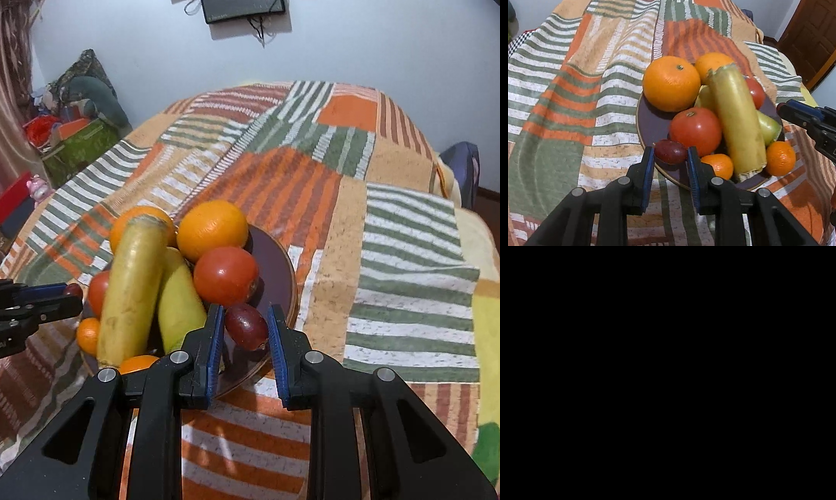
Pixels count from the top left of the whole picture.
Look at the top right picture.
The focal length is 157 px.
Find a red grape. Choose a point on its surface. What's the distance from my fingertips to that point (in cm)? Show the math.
Where the fingertips would meet: pixel (671, 151), depth: about 13.1 cm
Red grape: pixel (671, 151), depth: about 11.6 cm
Ahead = object depth - fingertip depth = 11.6 - 13.1 = -1.5 cm
Right of the fingertips: about -0.1 cm
Down from the fingertips: about -0.5 cm
Straight-line distance = sqrt(ahead^2 + right^2 + down^2) = sqrt((-1.5)^2 + (-0.1)^2 + (-0.5)^2) = 1.6 cm
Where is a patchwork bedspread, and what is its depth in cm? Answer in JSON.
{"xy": [570, 89], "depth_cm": 18.0}
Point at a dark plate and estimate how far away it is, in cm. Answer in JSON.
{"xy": [645, 125], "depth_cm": 16.5}
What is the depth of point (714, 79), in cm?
13.8
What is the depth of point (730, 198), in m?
0.064
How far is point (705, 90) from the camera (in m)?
0.167
